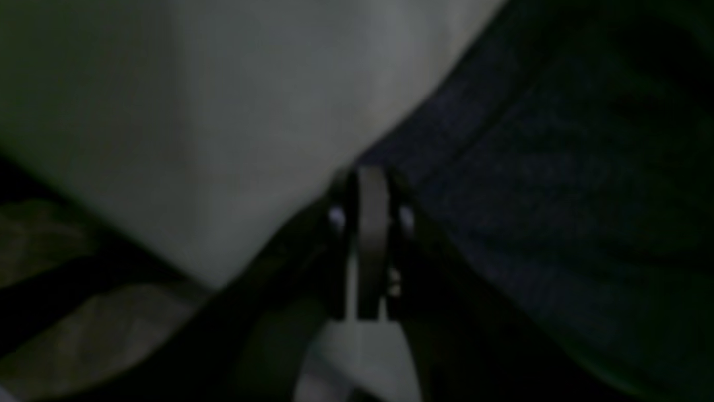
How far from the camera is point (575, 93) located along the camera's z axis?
4.73 inches

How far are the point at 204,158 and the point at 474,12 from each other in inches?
4.24

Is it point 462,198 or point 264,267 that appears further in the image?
point 462,198

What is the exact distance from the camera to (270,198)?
5.34 inches

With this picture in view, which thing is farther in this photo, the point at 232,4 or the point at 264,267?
the point at 232,4

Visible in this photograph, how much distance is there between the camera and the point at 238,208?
5.40 inches

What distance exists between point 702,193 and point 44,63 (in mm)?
238

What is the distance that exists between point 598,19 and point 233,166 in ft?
0.442

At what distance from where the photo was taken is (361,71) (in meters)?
0.126

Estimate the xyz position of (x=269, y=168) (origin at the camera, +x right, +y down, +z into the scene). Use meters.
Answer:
(-0.032, -0.012, 0.134)

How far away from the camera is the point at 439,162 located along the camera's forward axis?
0.414 feet

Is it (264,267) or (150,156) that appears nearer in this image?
(264,267)

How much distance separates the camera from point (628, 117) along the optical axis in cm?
12.0

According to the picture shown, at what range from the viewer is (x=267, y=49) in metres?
0.127

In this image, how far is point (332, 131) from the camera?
0.130 m

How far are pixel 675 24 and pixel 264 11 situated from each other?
0.134m

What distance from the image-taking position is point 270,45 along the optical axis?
0.127 metres

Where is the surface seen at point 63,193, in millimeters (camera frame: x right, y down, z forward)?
(-116, -3, 141)

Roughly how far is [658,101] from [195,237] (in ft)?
0.566

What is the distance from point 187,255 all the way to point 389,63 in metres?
0.105

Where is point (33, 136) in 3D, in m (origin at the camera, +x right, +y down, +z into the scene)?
(-0.125, -0.025, 0.139)
